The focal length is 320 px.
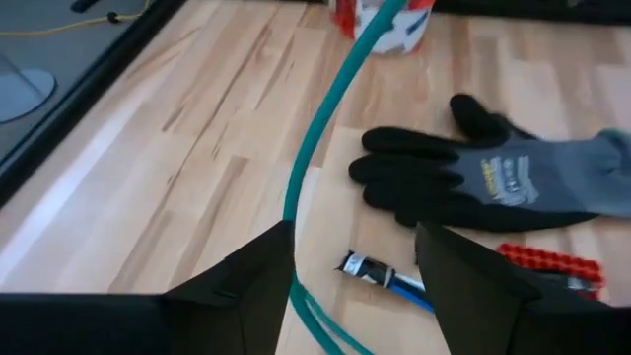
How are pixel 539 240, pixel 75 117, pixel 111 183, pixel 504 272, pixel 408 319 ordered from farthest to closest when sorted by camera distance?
pixel 75 117 > pixel 111 183 > pixel 539 240 > pixel 408 319 > pixel 504 272

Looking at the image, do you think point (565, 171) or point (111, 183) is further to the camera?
point (111, 183)

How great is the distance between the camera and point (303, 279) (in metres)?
0.235

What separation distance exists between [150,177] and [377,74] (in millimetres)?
258

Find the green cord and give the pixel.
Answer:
(317, 124)

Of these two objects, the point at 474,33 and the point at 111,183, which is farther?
the point at 474,33

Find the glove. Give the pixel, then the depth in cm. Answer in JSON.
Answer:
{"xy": [514, 182], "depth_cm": 26.0}

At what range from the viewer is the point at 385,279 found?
0.217 m

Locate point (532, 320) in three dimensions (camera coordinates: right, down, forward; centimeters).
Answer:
(3.6, 2.3, 5.2)

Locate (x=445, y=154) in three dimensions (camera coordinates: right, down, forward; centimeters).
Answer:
(10.6, -2.2, 26.7)

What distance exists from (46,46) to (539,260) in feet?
8.564

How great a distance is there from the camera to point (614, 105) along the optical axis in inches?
12.34

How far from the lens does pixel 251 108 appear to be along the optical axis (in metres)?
0.338

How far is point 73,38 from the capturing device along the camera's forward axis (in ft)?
6.368

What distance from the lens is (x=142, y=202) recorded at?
0.919 ft

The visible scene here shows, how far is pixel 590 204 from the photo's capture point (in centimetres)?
24.2

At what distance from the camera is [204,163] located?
11.86 inches

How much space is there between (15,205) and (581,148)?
0.499 m

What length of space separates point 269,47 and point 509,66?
28.0 cm
